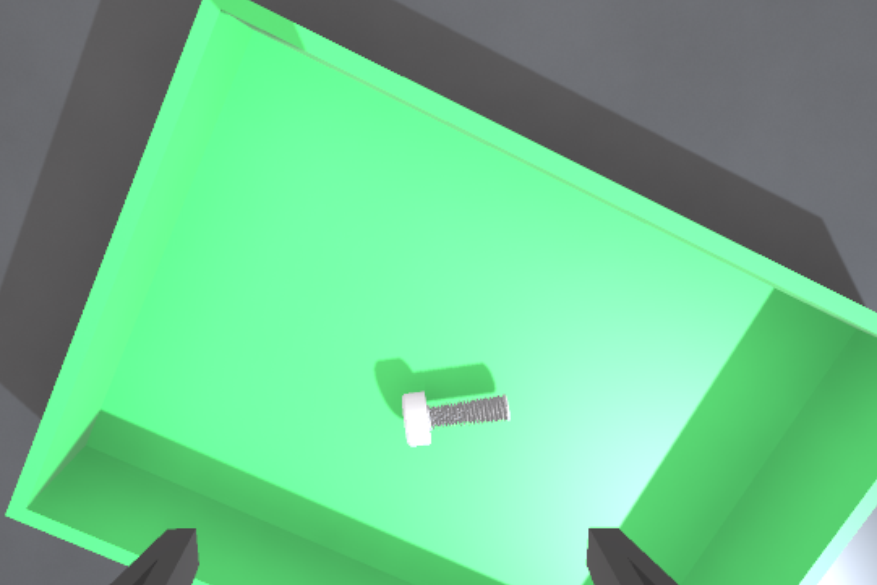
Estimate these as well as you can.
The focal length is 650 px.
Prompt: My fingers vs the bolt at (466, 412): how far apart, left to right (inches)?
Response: Roughly 1.1 inches to the right.

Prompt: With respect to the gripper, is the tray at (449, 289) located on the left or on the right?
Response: Right, no doubt.

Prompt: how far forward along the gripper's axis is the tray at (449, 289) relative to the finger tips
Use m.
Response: Something like 0.132 meters.

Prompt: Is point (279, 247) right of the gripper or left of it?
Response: The answer is left.

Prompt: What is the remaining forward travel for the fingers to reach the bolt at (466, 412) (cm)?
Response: Approximately 11.8 centimeters.

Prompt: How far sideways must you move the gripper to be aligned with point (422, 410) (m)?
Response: Estimate: 0.011 meters to the right.

